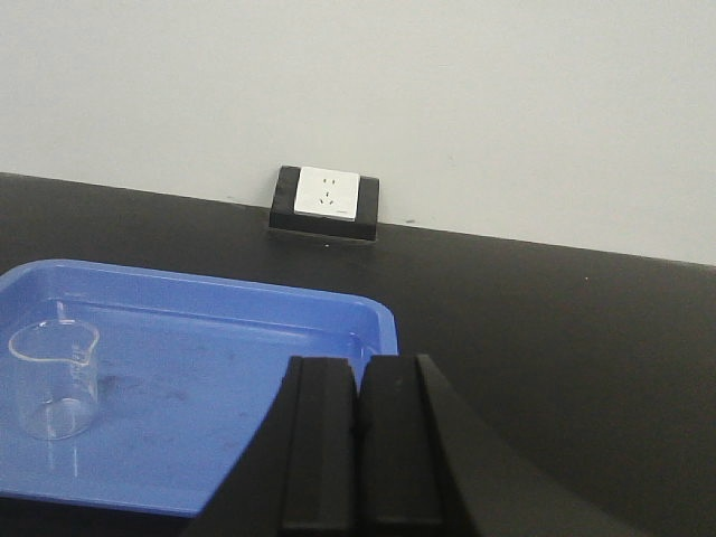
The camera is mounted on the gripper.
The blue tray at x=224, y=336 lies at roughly 478 mm from the camera.
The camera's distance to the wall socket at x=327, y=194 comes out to 773 mm.
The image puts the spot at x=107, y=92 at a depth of 774 mm.
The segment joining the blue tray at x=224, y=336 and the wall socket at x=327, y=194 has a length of 339 mm.
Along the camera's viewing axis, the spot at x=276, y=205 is 755 mm out.
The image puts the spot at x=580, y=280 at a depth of 723 mm.
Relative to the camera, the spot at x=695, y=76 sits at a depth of 769 mm.
